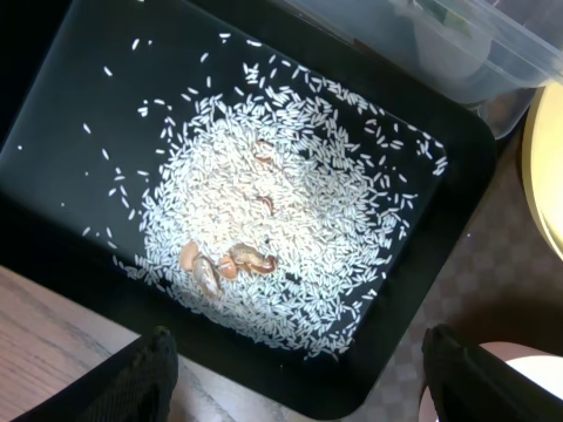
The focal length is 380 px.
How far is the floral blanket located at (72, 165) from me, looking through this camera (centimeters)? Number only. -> Not in view.
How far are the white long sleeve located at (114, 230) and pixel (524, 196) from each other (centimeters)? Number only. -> Not found.
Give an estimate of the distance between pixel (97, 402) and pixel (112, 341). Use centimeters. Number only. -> 21.0
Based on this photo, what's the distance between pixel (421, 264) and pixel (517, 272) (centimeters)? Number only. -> 7.3
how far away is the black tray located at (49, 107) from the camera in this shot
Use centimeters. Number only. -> 23.6
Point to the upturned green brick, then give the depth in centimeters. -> No upturned green brick in view.
